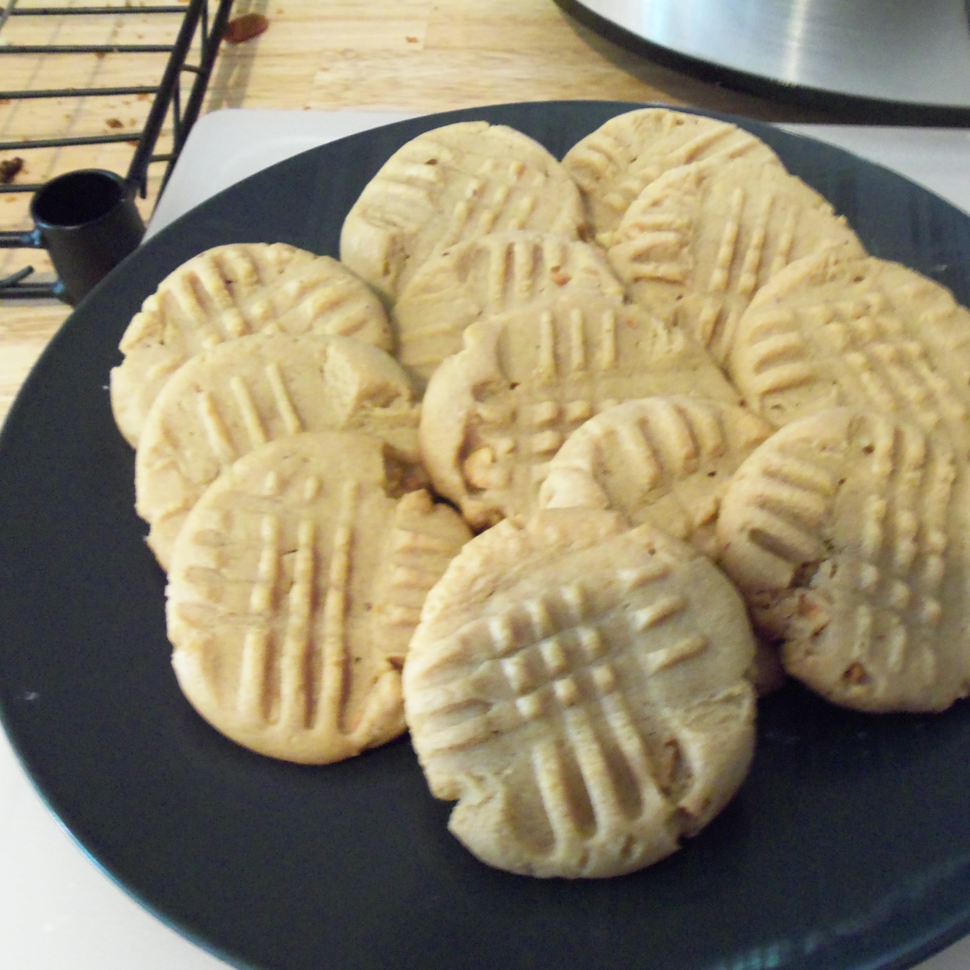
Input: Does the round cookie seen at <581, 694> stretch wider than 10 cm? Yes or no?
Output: No
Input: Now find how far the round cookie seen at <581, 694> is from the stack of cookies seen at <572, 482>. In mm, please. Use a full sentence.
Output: Going straight from the stack of cookies seen at <572, 482> to the round cookie seen at <581, 694> covers 48 mm.
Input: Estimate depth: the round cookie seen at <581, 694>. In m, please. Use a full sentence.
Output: Relative to the camera, the round cookie seen at <581, 694> sits at a depth of 0.248 m.
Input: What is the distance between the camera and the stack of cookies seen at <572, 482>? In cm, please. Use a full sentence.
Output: Along the camera's viewing axis, the stack of cookies seen at <572, 482> is 27.2 cm out.
